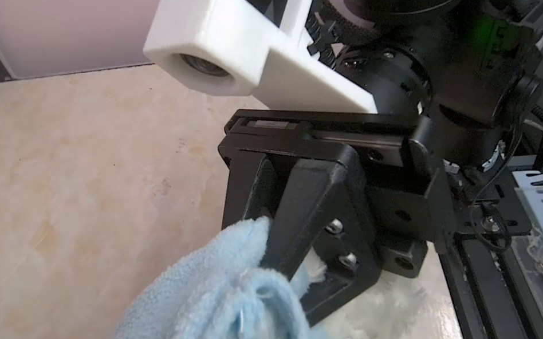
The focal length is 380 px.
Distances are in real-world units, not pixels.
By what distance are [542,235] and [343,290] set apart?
30.4 cm

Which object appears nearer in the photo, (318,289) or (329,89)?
(329,89)

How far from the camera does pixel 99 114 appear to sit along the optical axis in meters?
0.579

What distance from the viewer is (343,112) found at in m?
0.165

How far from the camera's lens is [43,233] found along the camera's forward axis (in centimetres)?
44.5

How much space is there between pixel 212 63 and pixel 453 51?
0.169 metres

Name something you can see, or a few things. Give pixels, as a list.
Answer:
- teddy bear (377, 316)

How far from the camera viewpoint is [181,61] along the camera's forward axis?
12.0 centimetres

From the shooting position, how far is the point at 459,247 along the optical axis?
393 millimetres

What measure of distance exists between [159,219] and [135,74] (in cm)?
30.4

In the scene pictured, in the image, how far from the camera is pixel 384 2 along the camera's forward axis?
0.599ft

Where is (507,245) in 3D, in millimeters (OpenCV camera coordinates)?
(211, 63, 377)

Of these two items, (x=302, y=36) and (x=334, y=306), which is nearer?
(x=302, y=36)

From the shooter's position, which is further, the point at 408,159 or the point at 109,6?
the point at 109,6

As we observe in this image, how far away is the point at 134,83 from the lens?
0.622m

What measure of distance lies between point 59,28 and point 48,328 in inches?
20.98

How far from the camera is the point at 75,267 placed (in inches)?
16.24

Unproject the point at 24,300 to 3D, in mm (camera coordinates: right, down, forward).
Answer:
(-267, 131, 393)
